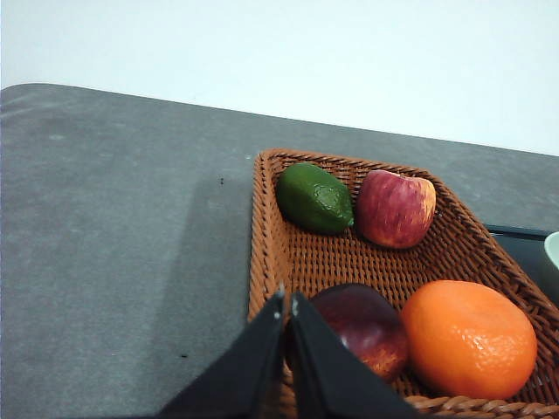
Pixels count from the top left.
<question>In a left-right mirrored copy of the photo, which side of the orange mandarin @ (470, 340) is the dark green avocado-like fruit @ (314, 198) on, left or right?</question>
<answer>right</answer>
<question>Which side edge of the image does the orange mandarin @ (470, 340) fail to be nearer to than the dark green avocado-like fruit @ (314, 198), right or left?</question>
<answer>left</answer>
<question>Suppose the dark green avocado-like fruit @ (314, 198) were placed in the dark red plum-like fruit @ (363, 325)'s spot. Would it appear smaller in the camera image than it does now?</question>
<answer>no</answer>
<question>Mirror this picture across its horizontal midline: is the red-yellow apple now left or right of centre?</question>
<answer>right</answer>
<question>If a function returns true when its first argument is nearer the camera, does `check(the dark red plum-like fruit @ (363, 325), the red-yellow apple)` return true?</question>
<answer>yes</answer>
